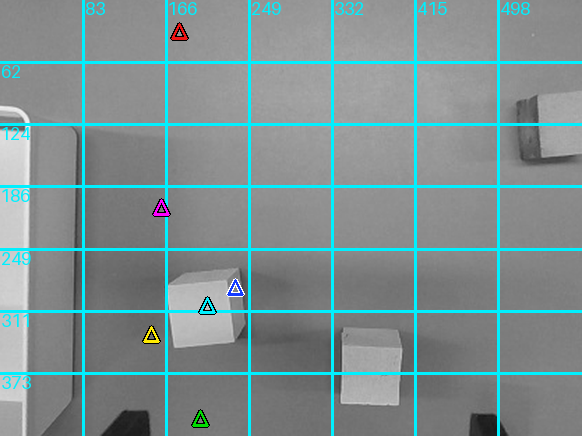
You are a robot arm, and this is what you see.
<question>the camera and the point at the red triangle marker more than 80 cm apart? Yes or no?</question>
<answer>No</answer>
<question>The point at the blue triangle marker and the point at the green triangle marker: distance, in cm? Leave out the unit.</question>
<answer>16.4</answer>
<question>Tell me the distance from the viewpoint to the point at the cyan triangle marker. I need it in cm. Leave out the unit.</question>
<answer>52.7</answer>
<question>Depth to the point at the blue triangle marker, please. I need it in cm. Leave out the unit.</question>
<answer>55.6</answer>
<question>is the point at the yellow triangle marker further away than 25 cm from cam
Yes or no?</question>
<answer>Yes</answer>
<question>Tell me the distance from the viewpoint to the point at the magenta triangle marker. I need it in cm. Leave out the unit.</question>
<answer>58.5</answer>
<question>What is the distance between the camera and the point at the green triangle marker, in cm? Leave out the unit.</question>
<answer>60.4</answer>
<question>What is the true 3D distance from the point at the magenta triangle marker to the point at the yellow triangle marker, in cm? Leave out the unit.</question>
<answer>13.8</answer>
